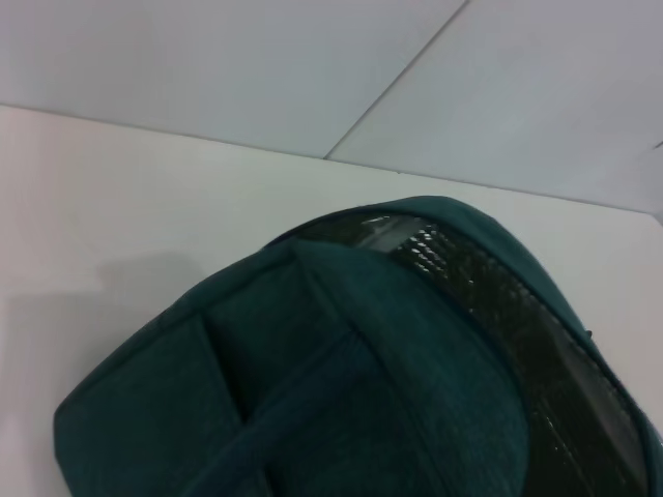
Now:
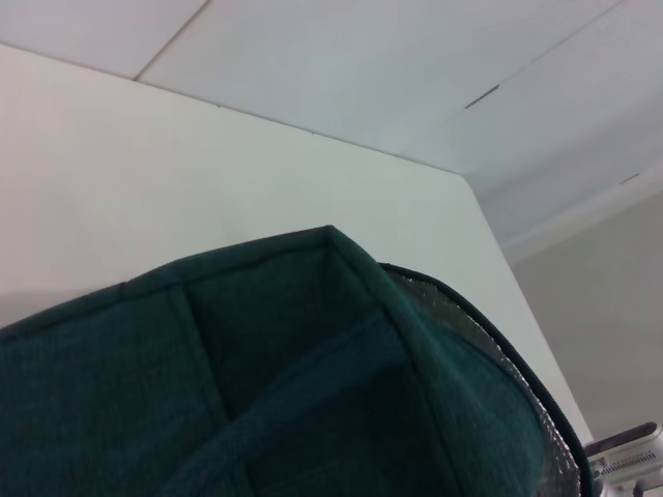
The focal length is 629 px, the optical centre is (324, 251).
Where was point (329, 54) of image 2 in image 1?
[510, 114]
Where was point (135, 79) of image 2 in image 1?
[325, 157]
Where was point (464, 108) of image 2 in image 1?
[655, 148]
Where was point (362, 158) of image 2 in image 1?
[541, 208]
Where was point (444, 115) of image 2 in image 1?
[632, 157]
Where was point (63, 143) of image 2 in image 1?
[269, 227]
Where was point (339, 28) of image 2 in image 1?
[520, 89]
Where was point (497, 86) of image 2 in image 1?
out of view
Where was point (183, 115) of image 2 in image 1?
[367, 186]
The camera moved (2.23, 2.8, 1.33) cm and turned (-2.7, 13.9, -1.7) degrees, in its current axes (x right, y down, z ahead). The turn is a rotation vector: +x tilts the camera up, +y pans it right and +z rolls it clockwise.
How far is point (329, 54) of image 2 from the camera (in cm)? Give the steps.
In image 1: (510, 114)
Lens distortion: small
Without the rotation = (510, 114) rotated by (2.7, -13.9, 1.7) degrees = (358, 92)
Shift in y = 92 − 54 = 38 px
Pixels from centre = 92 − 251 = -159 px
Depth = (focal length × move down − pixels from centre × move ahead) / shift = (629 × 2.8 − (-159) × 1.33) / 38 = (1761.2 − (-211.47)) / 38 = 1972.67 / 38 = 51.9 cm
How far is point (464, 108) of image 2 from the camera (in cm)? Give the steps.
In image 1: (655, 148)
Lens distortion: small
Without the rotation = (655, 148) rotated by (2.7, -13.9, 1.7) degrees = (484, 135)
Shift in y = 135 − 108 = 27 px
Pixels from centre = 135 − 251 = -116 px
Depth = (focal length × move down − pixels from centre × move ahead) / shift = (629 × 2.8 − (-116) × 1.33) / 27 = (1761.2 − (-154.28)) / 27 = 1915.48 / 27 = 70.9 cm
